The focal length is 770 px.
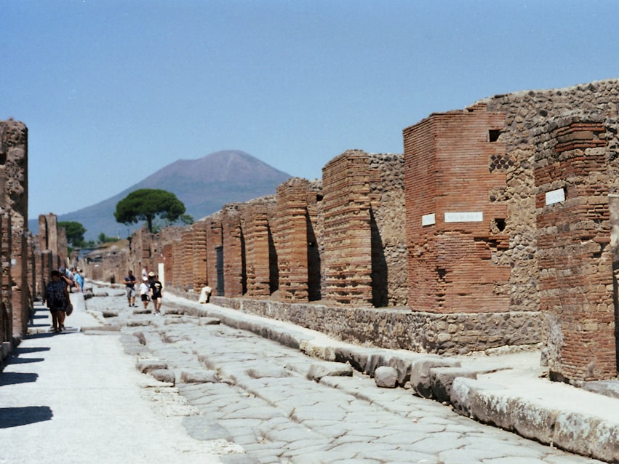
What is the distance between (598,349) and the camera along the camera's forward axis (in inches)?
278

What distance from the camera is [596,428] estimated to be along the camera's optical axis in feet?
16.8

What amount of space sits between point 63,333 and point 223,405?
874cm

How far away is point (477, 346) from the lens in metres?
9.47

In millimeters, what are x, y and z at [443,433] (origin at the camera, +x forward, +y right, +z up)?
(5978, 1040, -1563)

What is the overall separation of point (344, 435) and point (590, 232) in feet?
10.1

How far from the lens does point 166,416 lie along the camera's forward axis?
22.3 feet

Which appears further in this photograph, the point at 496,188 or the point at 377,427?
the point at 496,188

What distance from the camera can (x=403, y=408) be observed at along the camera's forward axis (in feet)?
23.3

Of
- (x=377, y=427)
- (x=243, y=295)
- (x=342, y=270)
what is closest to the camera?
(x=377, y=427)

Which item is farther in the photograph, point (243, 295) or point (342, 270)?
point (243, 295)

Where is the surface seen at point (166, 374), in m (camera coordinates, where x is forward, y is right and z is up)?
(8.86, -1.64, -1.64)

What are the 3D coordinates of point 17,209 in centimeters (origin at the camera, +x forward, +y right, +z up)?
(1995, -752, 57)

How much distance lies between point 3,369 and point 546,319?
6.57 m

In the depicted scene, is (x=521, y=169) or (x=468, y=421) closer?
(x=468, y=421)

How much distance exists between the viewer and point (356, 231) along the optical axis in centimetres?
1241

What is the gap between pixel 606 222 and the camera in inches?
283

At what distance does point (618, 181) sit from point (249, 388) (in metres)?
4.40

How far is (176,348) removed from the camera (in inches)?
483

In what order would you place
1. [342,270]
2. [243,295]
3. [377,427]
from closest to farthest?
1. [377,427]
2. [342,270]
3. [243,295]

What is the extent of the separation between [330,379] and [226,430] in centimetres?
280

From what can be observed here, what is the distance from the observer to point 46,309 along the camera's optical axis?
24004 millimetres

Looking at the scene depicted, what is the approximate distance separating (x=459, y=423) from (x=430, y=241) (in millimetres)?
4049
